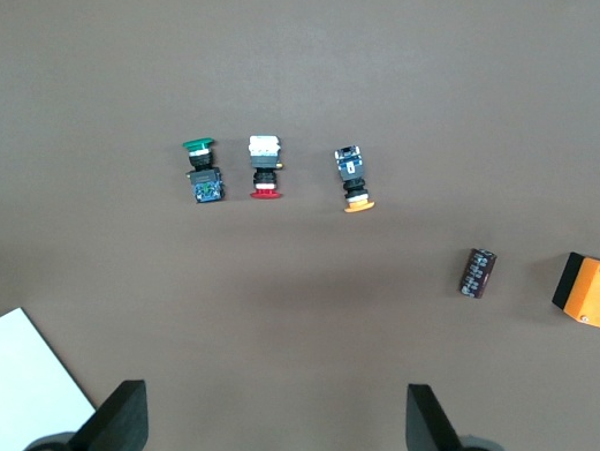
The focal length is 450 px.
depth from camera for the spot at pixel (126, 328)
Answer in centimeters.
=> 64.0 cm.
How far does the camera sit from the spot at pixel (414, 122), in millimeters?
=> 566 mm.
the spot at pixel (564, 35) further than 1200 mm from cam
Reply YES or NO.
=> NO.
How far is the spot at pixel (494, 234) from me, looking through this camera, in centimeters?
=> 59.0 cm.
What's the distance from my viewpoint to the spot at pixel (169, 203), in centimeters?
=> 60.2 cm.
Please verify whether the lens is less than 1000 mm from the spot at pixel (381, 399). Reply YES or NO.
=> YES.
